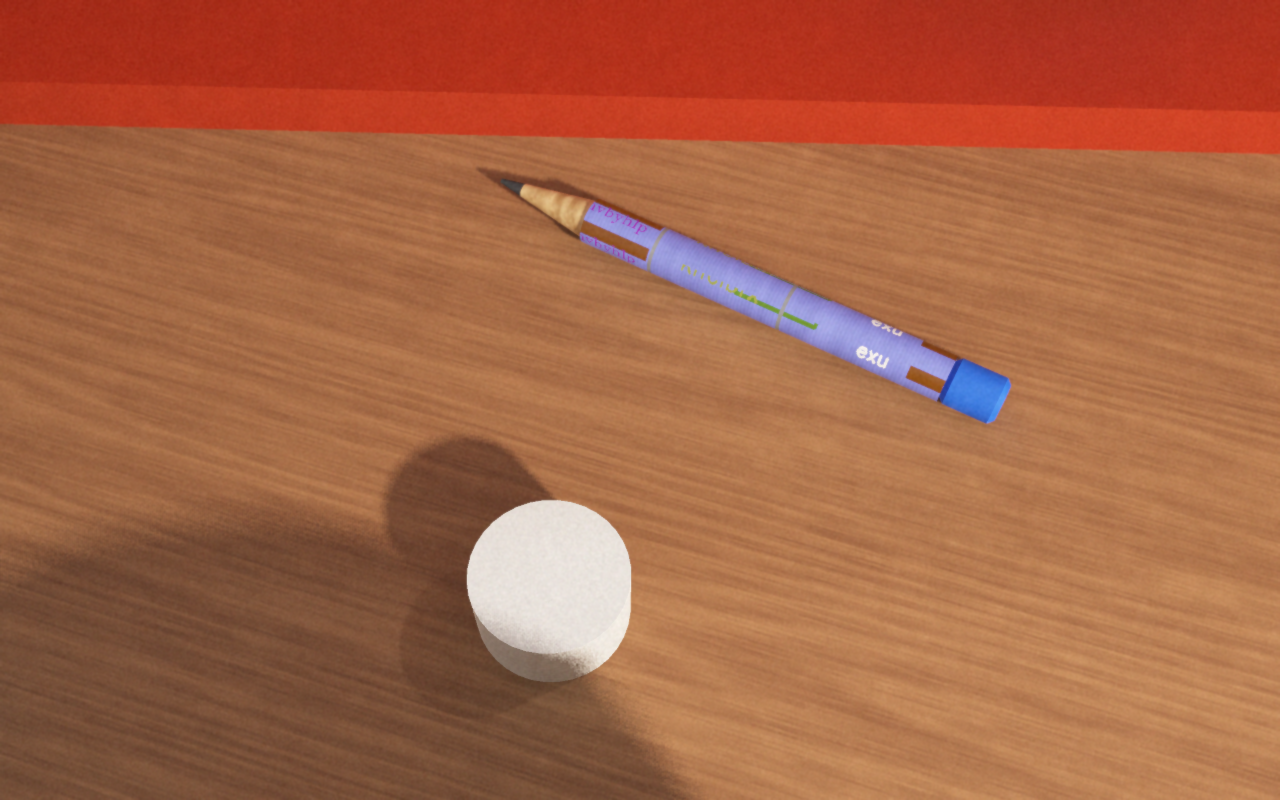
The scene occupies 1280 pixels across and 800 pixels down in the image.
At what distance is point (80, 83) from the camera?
0.24m

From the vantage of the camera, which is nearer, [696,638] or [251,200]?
[696,638]

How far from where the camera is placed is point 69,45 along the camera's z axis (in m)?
0.24

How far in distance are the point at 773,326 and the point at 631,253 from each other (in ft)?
0.10

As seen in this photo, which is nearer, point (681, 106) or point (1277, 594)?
point (1277, 594)

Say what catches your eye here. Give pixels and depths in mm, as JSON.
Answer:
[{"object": "cap", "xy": [550, 590], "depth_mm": 183}]

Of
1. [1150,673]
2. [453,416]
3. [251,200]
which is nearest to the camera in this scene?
[1150,673]

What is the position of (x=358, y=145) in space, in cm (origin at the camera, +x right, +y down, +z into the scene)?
(-5.7, -5.1, 24.5)

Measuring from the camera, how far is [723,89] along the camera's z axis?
0.780ft

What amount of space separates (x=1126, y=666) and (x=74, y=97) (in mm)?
219

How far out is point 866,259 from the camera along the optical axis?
232mm

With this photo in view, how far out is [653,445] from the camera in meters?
0.21

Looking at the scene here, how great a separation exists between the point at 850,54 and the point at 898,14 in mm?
16

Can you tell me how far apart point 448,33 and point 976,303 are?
117 mm

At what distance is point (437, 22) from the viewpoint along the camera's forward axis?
0.25 metres

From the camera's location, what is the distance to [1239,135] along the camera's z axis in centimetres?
24.3

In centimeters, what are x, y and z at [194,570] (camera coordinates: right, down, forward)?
(-7.3, 2.8, 19.8)

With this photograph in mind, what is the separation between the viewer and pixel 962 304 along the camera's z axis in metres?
0.23
